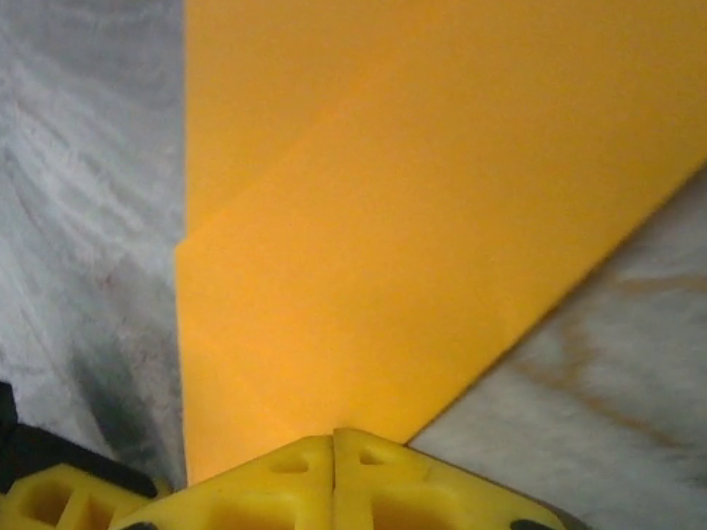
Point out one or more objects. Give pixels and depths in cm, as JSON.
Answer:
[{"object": "paper", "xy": [443, 115], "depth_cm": 6.6}]

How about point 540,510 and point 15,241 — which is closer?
point 540,510

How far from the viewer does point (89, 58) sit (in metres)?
0.13

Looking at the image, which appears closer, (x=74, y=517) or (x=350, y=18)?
(x=350, y=18)

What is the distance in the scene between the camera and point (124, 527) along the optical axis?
2.52 inches

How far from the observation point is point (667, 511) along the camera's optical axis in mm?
61

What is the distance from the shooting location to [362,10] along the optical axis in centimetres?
7.1

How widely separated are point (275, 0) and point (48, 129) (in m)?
0.11

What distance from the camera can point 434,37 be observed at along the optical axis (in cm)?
6.4

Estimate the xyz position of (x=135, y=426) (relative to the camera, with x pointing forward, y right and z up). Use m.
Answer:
(0.165, -0.064, -0.047)

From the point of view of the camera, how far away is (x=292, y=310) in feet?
0.31

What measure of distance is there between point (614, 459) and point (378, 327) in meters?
0.03

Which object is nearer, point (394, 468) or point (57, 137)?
point (394, 468)

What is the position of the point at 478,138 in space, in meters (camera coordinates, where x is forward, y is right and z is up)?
(0.063, 0.014, 0.014)

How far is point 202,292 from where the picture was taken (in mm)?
113

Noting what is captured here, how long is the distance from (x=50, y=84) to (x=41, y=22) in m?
0.02

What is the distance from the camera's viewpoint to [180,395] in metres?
0.14
